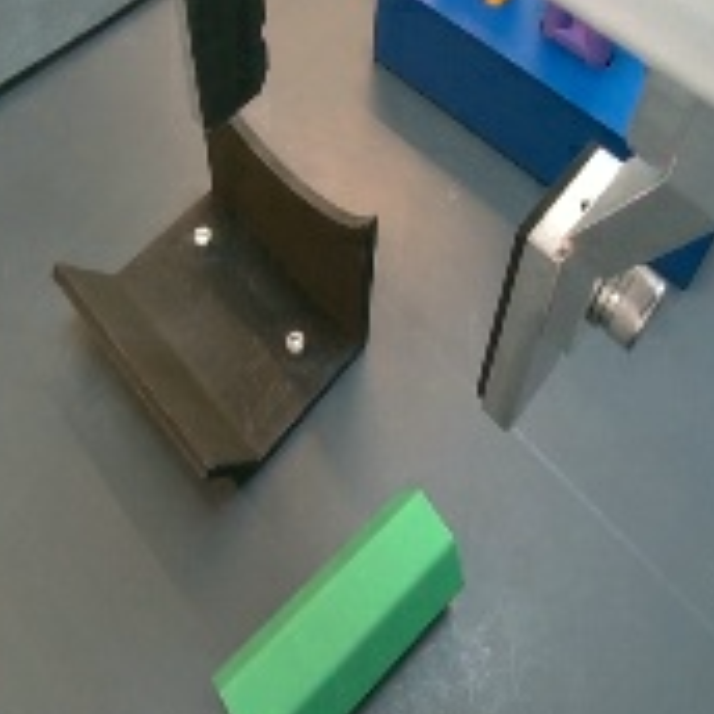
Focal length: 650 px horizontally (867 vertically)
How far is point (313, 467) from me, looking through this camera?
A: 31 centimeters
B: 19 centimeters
A: 31 centimeters
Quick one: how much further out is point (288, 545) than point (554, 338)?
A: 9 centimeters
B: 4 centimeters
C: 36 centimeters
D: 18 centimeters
D: 18 centimeters
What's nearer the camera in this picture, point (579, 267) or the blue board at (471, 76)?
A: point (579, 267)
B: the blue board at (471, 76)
A: point (579, 267)
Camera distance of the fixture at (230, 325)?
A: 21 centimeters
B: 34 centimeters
B: 34 centimeters
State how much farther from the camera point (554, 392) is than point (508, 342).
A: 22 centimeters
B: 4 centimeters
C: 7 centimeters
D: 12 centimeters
A: 22 centimeters
